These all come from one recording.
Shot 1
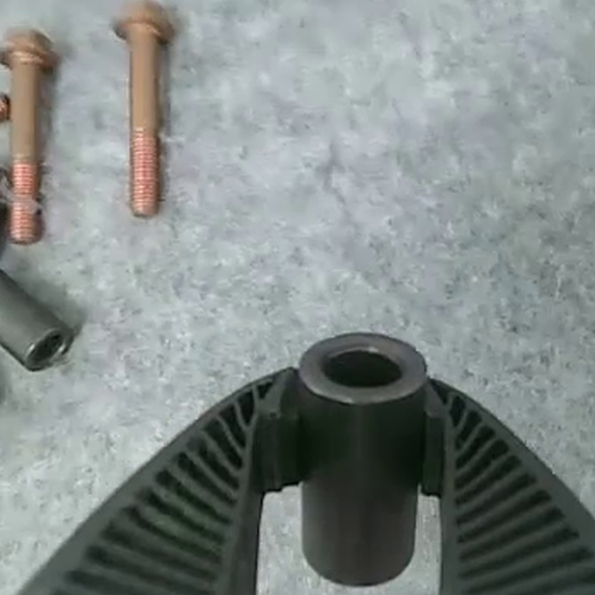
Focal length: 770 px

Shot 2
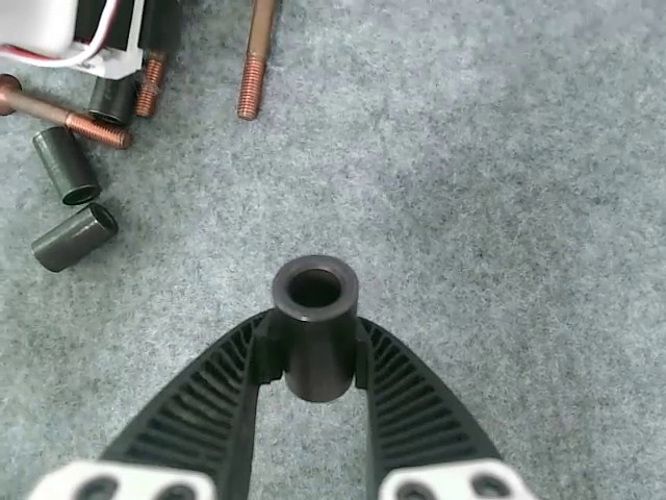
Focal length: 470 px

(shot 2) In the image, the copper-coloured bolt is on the left.
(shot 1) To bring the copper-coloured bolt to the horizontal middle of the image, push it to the right.
